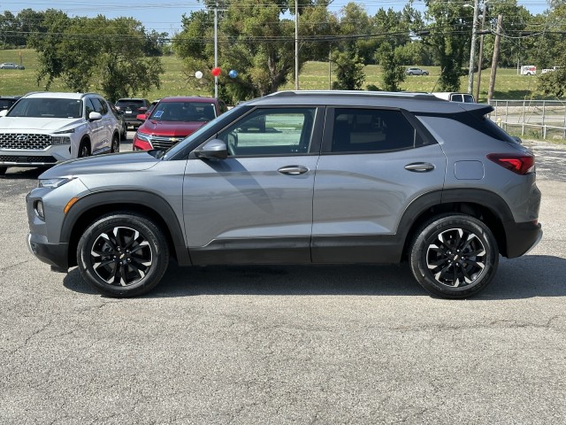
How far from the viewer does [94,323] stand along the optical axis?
5289 millimetres

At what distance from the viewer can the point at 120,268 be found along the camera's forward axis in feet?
19.3

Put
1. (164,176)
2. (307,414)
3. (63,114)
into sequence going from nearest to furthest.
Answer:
(307,414) < (164,176) < (63,114)

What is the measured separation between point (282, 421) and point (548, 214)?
313 inches

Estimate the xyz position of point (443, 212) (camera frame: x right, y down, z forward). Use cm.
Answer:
(141, 0, 604)

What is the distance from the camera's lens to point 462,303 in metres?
5.94

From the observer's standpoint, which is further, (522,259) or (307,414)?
(522,259)

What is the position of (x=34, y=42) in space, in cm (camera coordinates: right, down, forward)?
(-2351, -1614, 6500)

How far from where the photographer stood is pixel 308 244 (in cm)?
589

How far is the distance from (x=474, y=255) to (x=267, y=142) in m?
2.04

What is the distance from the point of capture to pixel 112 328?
5188 millimetres

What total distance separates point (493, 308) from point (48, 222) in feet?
12.7

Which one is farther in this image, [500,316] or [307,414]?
[500,316]

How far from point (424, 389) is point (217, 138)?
2.84 meters

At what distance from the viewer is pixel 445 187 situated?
5.88 m

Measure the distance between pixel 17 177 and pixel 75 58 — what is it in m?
49.0

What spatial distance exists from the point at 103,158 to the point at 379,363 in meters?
3.38

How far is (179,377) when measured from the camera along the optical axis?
14.0 feet

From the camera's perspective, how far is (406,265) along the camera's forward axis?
286 inches

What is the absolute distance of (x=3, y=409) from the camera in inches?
150

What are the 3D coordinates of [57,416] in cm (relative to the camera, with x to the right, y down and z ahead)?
(-123, 111, 374)

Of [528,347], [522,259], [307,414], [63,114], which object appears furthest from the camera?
[63,114]
